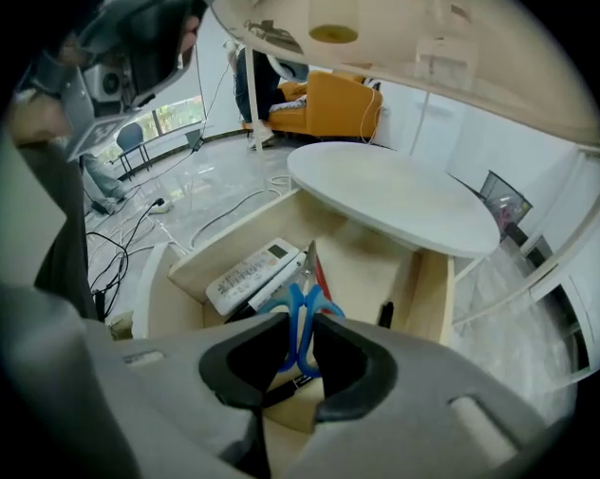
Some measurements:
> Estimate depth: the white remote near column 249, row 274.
17.4 centimetres.
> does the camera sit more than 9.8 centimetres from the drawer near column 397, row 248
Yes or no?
Yes.
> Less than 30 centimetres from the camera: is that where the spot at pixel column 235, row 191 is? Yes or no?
No.
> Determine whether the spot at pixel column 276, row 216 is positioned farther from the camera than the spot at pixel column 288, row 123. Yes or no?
No.
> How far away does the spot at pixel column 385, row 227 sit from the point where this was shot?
11.5 centimetres.
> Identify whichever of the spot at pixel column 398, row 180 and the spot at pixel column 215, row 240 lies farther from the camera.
The spot at pixel column 398, row 180.
